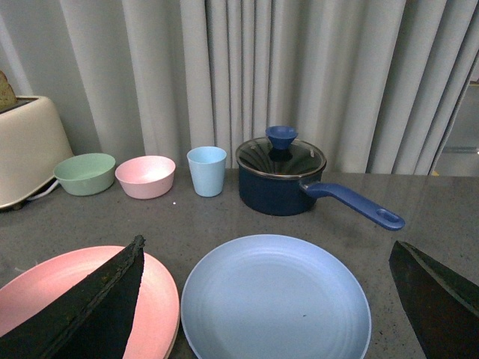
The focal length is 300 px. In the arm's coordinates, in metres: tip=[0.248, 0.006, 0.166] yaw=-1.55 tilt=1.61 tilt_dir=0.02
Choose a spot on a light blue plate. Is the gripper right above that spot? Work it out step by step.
Light blue plate: pixel (266, 295)
Going straight down, the gripper lands: below the image
Offset right in the image ≈ 0.021 m
Offset up in the image ≈ 0.196 m
Image right, in the arm's axes = (cos(yaw), sin(yaw)) = (cos(-1.55), sin(-1.55)) = (0.021, -1.000)
Image up, in the arm's axes = (-sin(yaw), cos(yaw)) = (1.000, 0.021)
Move = offset right × image right + offset up × image up = 0.021 × (0.021, -1.000) + 0.196 × (1.000, 0.021) = (0.196, -0.017) m
Goal = tip + move = (0.248, 0.006) + (0.196, -0.017) = (0.444, -0.011) m
Length of the move = √(0.196² + (-0.017)²) = 0.197 m
Lined up (within 0.02 m)? 0.197 ≥ 0.02, so no
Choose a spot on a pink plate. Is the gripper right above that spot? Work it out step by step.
Pink plate: pixel (35, 288)
Going straight down, the gripper lands: below the image
Offset right in the image ≈ -0.270 m
Offset up in the image ≈ 0.189 m
Image right, in the arm's axes = (cos(yaw), sin(yaw)) = (cos(-1.55), sin(-1.55)) = (0.021, -1.000)
Image up, in the arm's axes = (-sin(yaw), cos(yaw)) = (1.000, 0.021)
Move = offset right × image right + offset up × image up = -0.270 × (0.021, -1.000) + 0.189 × (1.000, 0.021) = (0.183, 0.274) m
Goal = tip + move = (0.248, 0.006) + (0.183, 0.274) = (0.431, 0.280) m
Length of the move = √(0.183² + 0.274²) = 0.329 m
Lined up (within 0.02 m)? 0.329 ≥ 0.02, so no
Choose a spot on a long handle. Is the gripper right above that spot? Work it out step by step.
Long handle: pixel (388, 220)
Going straight down, the gripper lands: below the image
Offset right in the image ≈ 0.176 m
Offset up in the image ≈ 0.232 m
Image right, in the arm's axes = (cos(yaw), sin(yaw)) = (cos(-1.55), sin(-1.55)) = (0.021, -1.000)
Image up, in the arm's axes = (-sin(yaw), cos(yaw)) = (1.000, 0.021)
Move = offset right × image right + offset up × image up = 0.176 × (0.021, -1.000) + 0.232 × (1.000, 0.021) = (0.236, -0.171) m
Goal = tip + move = (0.248, 0.006) + (0.236, -0.171) = (0.484, -0.165) m
Length of the move = √(0.236² + (-0.171)²) = 0.291 m
Lined up (within 0.02 m)? 0.291 ≥ 0.02, so no
